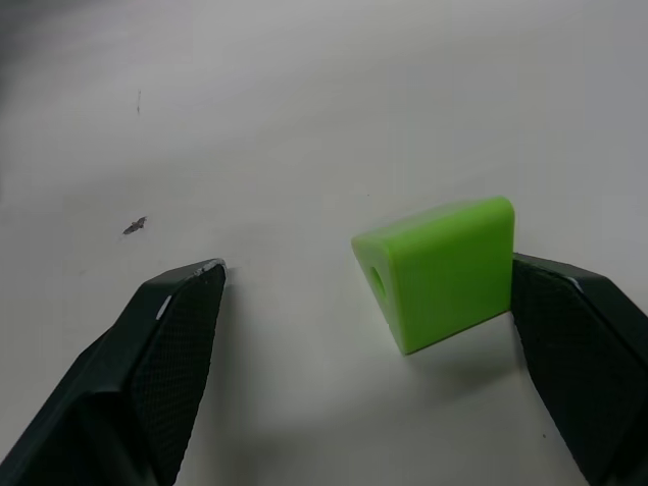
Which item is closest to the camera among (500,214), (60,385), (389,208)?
(60,385)

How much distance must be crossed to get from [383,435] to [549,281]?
46 millimetres

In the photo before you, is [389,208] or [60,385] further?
[389,208]

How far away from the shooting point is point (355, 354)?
94mm

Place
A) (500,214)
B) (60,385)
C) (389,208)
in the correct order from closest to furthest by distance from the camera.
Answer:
(60,385)
(500,214)
(389,208)

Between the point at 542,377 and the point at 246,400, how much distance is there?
0.063 m

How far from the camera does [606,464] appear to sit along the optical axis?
0.211ft

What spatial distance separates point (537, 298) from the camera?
0.270 feet

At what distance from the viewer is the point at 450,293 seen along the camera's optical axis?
0.084 meters

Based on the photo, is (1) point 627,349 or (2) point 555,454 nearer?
(1) point 627,349

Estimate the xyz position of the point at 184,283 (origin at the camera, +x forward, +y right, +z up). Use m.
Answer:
(0.075, -0.026, -0.008)

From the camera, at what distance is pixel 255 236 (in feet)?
0.366

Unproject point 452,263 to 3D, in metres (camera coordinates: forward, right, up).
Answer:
(0.081, 0.026, -0.004)

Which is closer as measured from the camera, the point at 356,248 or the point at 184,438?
the point at 184,438

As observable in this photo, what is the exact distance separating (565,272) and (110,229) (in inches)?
4.63

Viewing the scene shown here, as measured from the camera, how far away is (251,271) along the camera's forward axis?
0.106 metres

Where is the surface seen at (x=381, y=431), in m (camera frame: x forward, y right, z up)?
(0.086, 0.012, -0.040)

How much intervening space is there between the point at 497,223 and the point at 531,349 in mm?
29

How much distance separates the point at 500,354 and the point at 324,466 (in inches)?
1.86

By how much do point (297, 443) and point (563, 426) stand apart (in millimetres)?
52

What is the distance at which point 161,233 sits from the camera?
0.115 m

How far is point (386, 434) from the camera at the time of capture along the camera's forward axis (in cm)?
8.5

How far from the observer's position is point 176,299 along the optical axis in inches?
2.78
